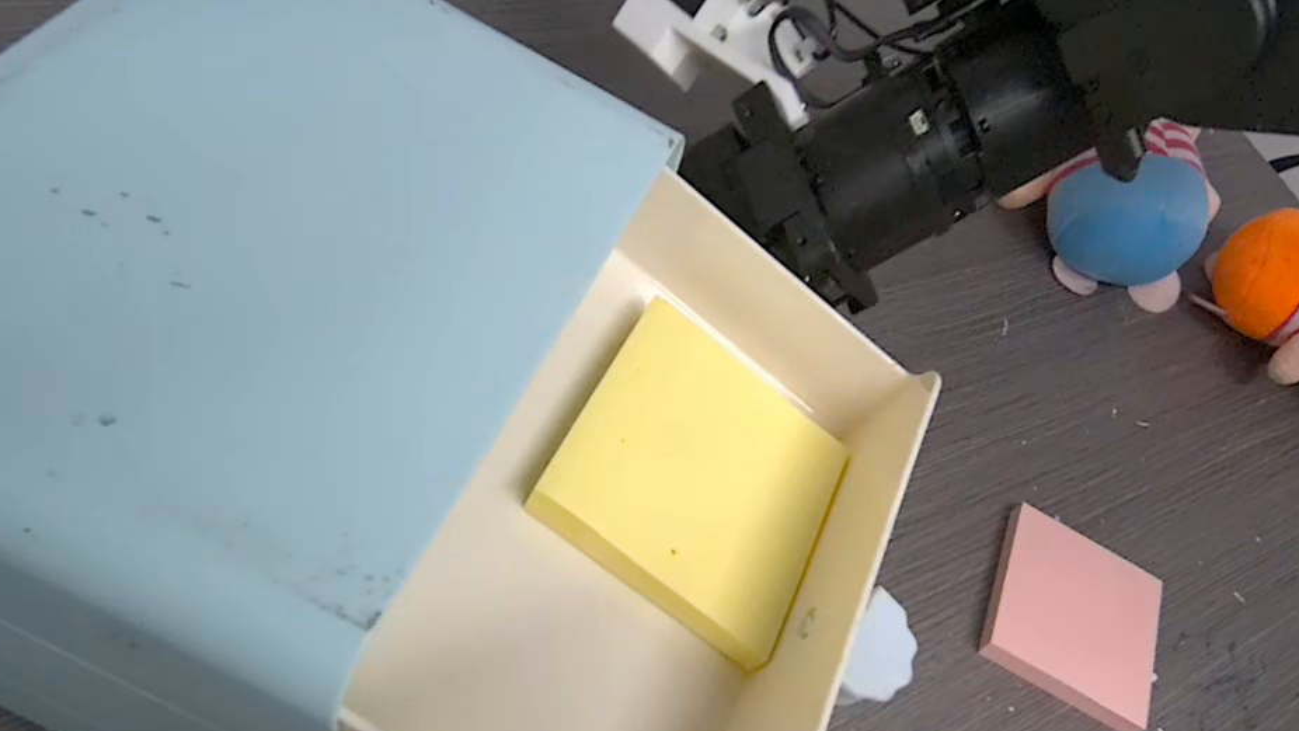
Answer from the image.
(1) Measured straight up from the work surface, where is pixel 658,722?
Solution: Relative to the work surface, the height of pixel 658,722 is 10.4 cm.
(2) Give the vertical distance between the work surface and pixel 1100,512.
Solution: Pixel 1100,512 is 0.0 cm above the work surface.
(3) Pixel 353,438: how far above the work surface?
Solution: Relative to the work surface, the height of pixel 353,438 is 16.7 cm.
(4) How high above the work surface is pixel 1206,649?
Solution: Relative to the work surface, the height of pixel 1206,649 is 0.0 cm.
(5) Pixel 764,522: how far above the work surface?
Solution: Measured up from the work surface, pixel 764,522 is at 11.5 cm.
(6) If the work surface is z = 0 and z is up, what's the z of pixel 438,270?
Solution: Relative to the work surface, the height of pixel 438,270 is 16.7 cm.
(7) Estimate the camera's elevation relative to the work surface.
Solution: The camera is 32.8 cm above the work surface.
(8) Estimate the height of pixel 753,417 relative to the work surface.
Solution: Measured up from the work surface, pixel 753,417 is at 12.0 cm.
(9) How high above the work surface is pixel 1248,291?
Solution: Measured up from the work surface, pixel 1248,291 is at 3.7 cm.
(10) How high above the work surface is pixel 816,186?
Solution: Measured up from the work surface, pixel 816,186 is at 12.2 cm.
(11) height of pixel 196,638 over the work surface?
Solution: Pixel 196,638 is 16.0 cm above the work surface.
